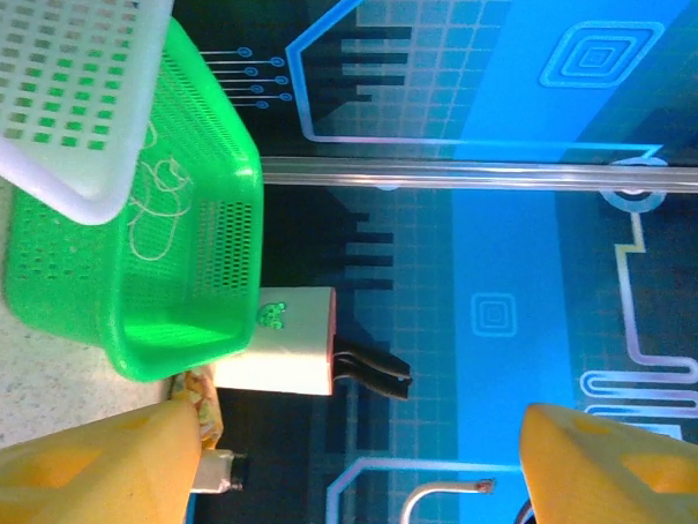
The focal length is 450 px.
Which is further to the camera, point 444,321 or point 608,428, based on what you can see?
point 444,321

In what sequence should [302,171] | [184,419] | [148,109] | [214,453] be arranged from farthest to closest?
[302,171], [214,453], [148,109], [184,419]

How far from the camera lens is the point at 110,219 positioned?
9.42 inches

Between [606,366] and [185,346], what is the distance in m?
0.67

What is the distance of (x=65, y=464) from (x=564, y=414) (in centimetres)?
8.7

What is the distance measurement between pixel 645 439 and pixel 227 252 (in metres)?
0.59

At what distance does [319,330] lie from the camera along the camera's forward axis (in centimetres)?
60.5

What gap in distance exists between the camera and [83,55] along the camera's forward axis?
26.7 centimetres

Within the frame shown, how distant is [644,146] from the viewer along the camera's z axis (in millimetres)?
746

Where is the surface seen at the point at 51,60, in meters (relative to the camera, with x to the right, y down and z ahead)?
(-0.174, -0.118, 0.261)

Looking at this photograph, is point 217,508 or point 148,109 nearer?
point 148,109

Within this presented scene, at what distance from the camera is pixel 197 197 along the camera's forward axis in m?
0.61

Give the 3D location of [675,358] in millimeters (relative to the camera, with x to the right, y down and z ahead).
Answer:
(544, 160, 737)

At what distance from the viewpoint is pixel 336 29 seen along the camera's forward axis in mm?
533

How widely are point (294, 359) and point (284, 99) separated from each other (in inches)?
14.86

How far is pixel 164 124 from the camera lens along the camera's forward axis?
0.47 m

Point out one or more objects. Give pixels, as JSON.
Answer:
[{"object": "white cord", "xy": [157, 206]}]

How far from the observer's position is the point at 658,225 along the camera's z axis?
80.0cm
